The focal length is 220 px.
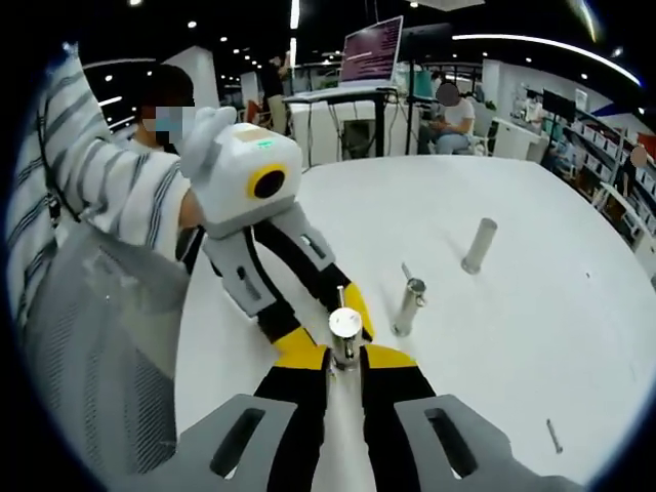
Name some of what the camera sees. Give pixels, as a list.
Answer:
- loose cotter pin (554, 436)

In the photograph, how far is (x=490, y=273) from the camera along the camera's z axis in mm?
211

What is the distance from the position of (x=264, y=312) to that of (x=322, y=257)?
6.4 cm

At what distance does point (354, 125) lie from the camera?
1.856 meters

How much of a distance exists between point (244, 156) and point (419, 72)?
1818 millimetres

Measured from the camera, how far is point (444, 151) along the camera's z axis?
1599mm

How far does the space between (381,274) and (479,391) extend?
0.503 ft

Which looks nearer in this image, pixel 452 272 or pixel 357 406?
pixel 357 406

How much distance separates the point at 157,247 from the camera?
0.504ft

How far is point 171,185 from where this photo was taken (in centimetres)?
14.7

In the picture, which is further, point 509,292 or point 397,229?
point 397,229

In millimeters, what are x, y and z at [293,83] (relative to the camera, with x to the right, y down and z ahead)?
(-1000, -3730, 3721)

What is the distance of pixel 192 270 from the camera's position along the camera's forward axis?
25.4cm

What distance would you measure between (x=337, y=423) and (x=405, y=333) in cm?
9.3

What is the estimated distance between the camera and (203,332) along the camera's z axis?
0.177 meters

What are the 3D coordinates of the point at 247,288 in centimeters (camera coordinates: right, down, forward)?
(-5.9, 2.4, 13.0)

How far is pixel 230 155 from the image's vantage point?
9.8cm

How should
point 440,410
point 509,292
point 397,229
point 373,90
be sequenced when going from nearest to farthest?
point 440,410 → point 509,292 → point 397,229 → point 373,90
